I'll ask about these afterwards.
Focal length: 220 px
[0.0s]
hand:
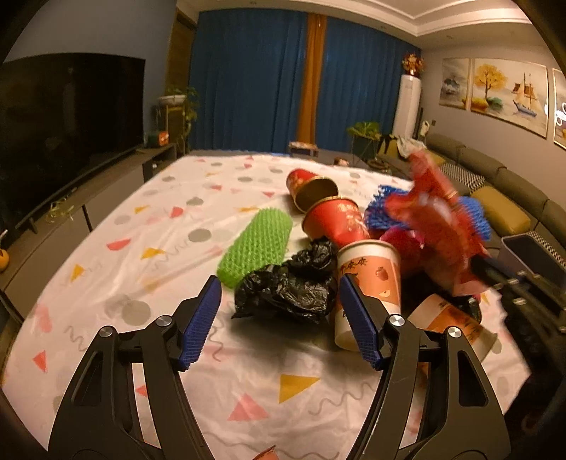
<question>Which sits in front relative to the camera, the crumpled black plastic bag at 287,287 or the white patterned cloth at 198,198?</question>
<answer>The crumpled black plastic bag</answer>
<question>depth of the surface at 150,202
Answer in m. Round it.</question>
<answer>Approximately 0.35 meters</answer>
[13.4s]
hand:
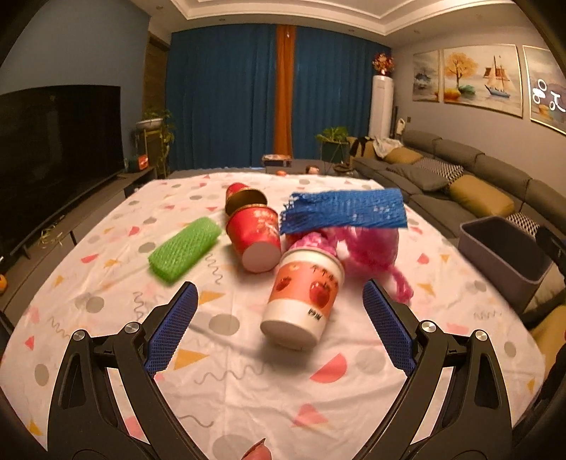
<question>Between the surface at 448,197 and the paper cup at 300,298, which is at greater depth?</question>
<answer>The surface at 448,197</answer>
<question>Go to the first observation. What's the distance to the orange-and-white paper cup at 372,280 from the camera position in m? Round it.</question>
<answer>Approximately 0.15 meters</answer>
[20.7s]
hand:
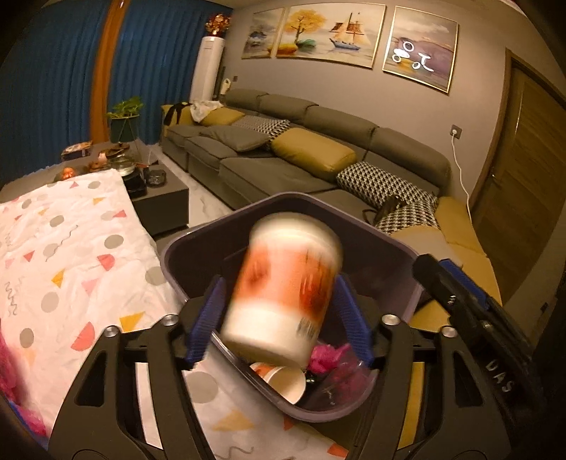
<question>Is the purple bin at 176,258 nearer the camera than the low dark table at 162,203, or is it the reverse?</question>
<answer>The purple bin</answer>
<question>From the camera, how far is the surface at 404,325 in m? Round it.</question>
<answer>Approximately 0.07 meters</answer>
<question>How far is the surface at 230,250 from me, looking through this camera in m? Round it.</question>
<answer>Approximately 0.28 meters</answer>
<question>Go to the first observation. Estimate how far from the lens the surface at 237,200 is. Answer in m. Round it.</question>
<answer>Approximately 0.38 meters</answer>
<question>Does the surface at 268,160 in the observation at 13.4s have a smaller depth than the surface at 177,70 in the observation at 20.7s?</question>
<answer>Yes</answer>
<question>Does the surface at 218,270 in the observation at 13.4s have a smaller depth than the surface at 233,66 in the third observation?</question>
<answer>Yes</answer>
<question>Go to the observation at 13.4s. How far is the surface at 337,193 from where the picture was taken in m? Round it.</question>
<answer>Approximately 0.29 meters</answer>
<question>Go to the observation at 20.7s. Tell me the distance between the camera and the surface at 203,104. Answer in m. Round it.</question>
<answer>Approximately 2.17 meters</answer>
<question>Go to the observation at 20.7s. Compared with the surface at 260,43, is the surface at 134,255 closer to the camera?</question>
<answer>Yes</answer>
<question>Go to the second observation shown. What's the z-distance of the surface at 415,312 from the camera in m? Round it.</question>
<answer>Approximately 0.22 meters</answer>
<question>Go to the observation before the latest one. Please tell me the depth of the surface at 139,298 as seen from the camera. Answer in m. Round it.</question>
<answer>Approximately 0.22 meters</answer>
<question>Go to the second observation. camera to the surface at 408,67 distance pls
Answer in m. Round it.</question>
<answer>Approximately 2.19 meters</answer>
